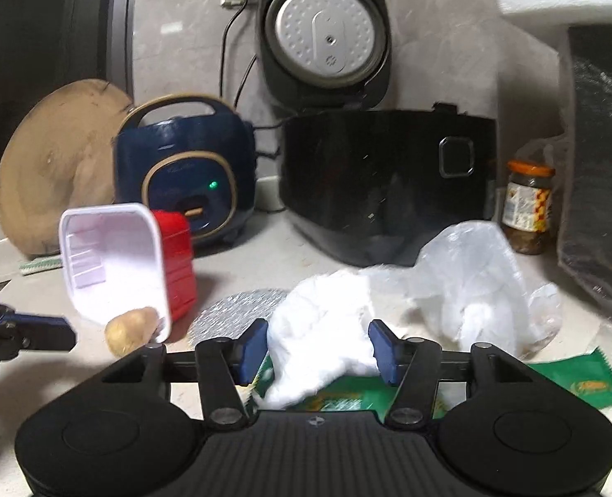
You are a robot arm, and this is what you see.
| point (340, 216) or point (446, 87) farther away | point (446, 87) |
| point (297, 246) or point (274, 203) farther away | point (274, 203) |
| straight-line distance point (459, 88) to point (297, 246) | 404 mm |
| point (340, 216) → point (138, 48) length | 538 mm |
